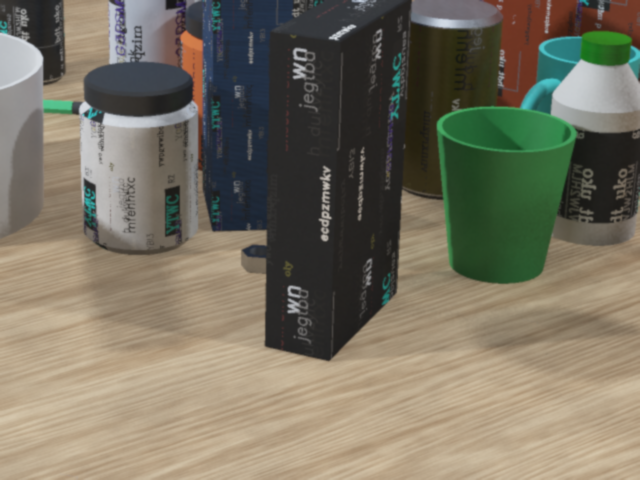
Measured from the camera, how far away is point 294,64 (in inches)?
32.67

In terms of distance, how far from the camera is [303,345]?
886 mm

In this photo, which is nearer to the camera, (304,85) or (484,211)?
(304,85)

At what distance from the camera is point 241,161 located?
1.027 meters

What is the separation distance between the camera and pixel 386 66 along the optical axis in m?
0.880

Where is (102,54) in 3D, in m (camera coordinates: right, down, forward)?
(-0.180, -0.154, 1.388)

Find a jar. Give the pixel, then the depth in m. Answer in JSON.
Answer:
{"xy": [139, 157], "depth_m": 0.976}

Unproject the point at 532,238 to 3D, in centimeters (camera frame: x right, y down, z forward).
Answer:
(12.3, -0.1, 97.2)

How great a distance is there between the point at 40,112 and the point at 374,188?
25.5cm

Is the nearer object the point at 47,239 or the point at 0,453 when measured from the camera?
the point at 0,453

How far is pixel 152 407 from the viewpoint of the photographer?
0.832 metres

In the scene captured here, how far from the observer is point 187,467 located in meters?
0.779

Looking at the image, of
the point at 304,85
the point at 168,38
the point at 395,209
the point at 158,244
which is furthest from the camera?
the point at 168,38

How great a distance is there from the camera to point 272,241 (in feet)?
2.858

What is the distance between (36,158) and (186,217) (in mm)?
109

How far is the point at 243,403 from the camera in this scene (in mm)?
838

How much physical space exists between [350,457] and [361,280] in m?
0.139

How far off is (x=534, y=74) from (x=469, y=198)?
0.246m

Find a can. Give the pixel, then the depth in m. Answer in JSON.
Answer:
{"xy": [446, 79], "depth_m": 1.068}
